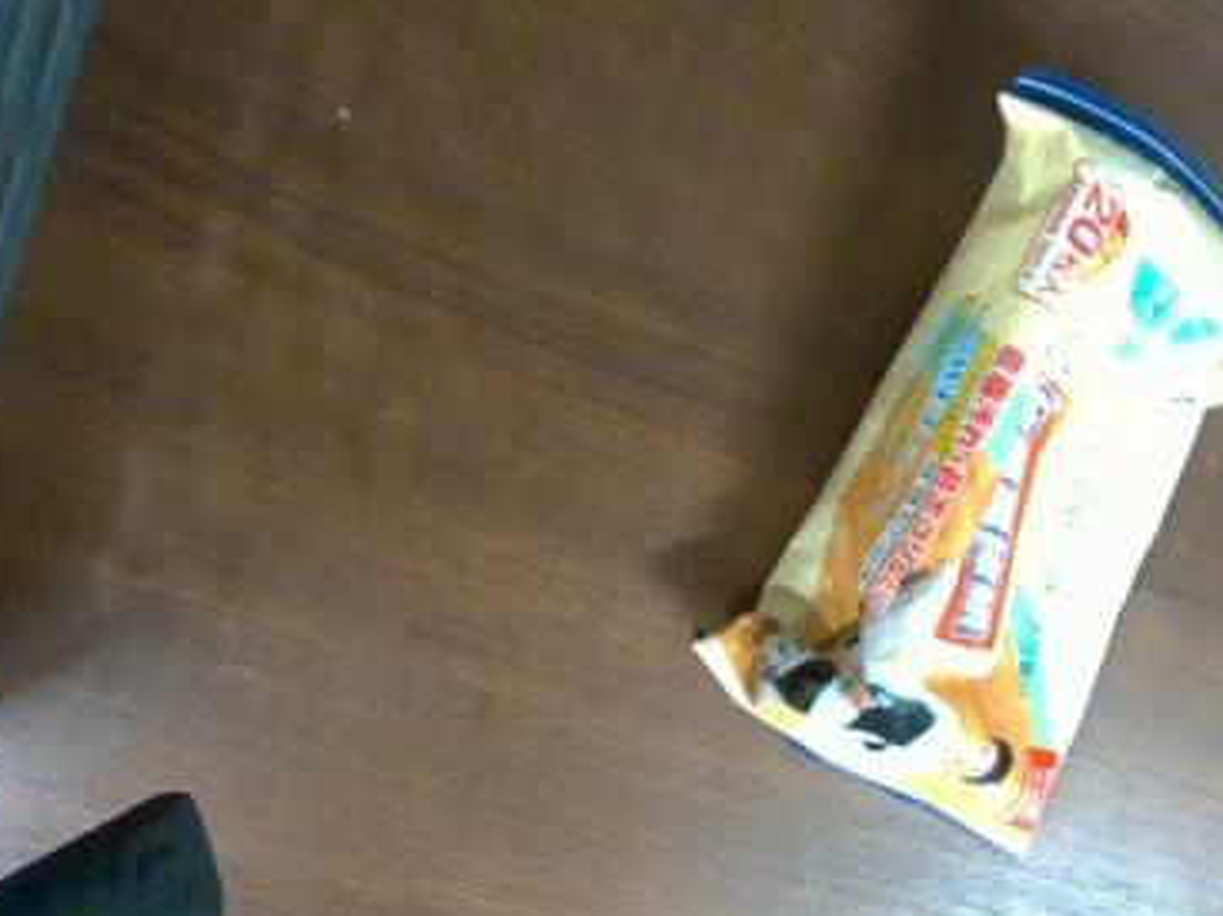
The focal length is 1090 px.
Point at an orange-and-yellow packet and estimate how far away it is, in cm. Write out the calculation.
Pixel: (920, 646)
Edge pixels: (832, 764), (1200, 170)
Span in the image = sqrt((1200 - 832)^2 + (764 - 170)^2) = 699 px
True span: about 19.6 cm
Distance from the camera = focal length * true span / span in the image = 1090 * 19.6 / 699 = 30.6 cm
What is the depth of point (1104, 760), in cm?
37.6
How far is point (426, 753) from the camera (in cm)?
33.6
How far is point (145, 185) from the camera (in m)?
0.298
